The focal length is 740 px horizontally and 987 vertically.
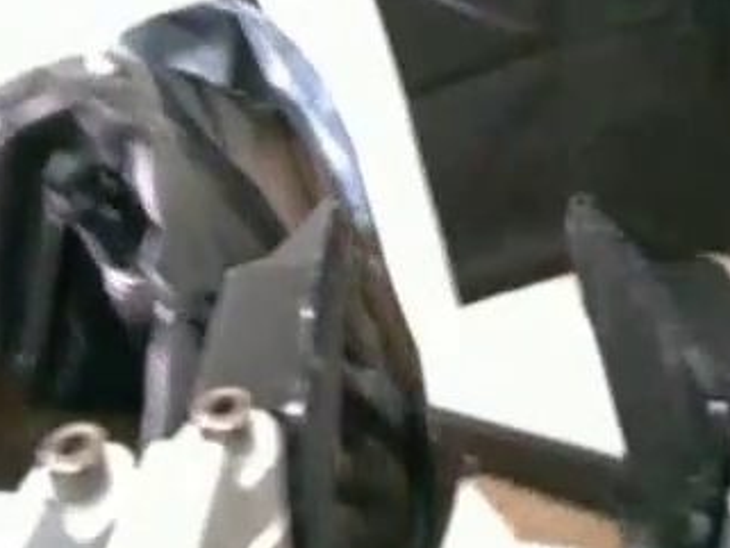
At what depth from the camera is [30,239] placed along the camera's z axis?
0.879 feet

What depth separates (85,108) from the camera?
9.70 inches

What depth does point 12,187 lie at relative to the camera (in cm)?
26.0

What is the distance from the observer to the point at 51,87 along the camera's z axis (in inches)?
9.96

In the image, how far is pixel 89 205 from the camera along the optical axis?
0.26 m

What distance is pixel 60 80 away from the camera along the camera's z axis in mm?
253

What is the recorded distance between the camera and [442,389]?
0.64 metres
